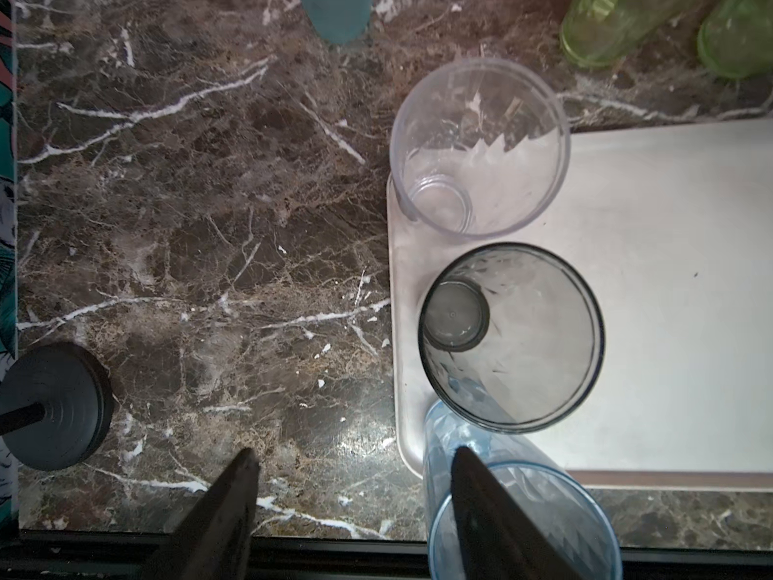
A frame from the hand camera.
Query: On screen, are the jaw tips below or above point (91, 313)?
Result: The jaw tips appear below point (91, 313) in the image.
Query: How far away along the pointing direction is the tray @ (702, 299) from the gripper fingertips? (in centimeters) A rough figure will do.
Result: 17cm in the pointing direction.
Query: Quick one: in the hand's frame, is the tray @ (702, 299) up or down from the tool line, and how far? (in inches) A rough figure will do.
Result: It's 2in down in the gripper's frame.
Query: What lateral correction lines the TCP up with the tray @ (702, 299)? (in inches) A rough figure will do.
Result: 11in right or so.
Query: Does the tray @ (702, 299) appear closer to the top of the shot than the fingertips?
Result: Yes.
